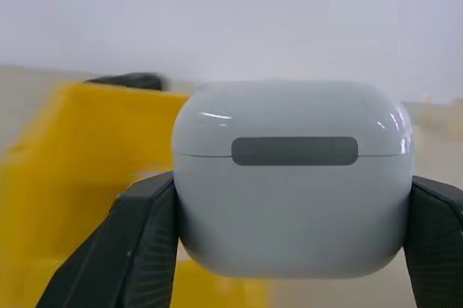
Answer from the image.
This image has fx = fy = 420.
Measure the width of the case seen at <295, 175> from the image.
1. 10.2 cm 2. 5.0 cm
2
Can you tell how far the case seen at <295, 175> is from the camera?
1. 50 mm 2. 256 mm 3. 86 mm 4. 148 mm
3
